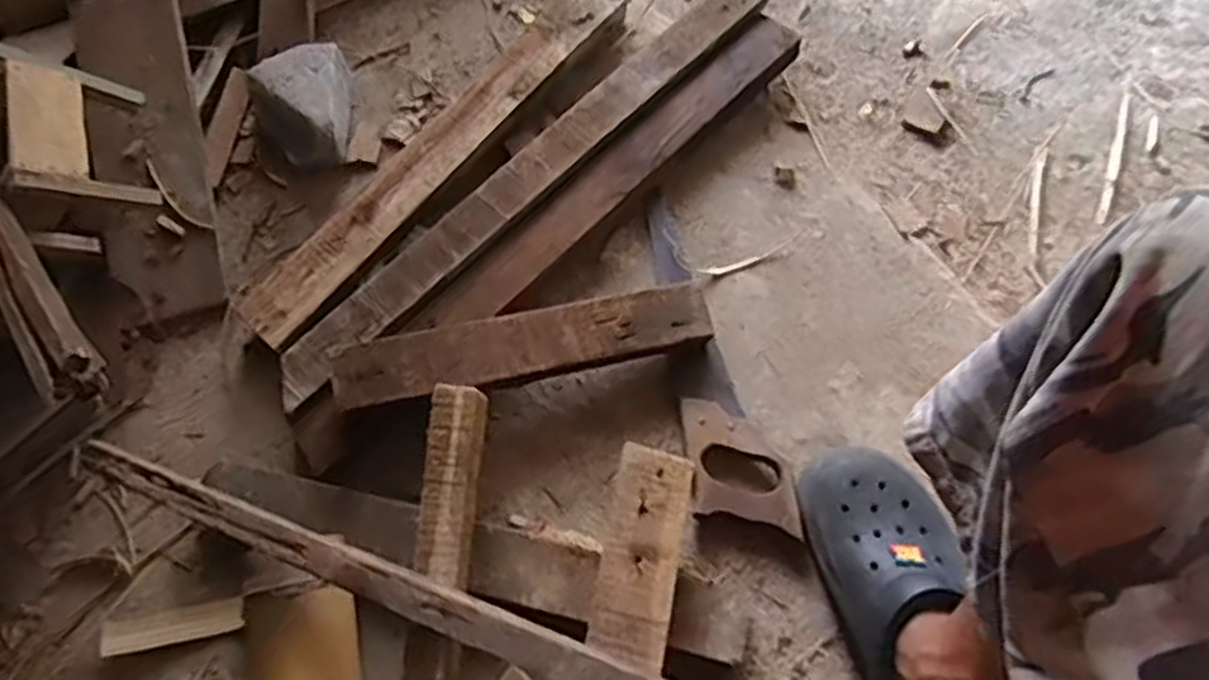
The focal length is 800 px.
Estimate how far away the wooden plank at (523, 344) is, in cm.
76.8
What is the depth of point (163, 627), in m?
0.735
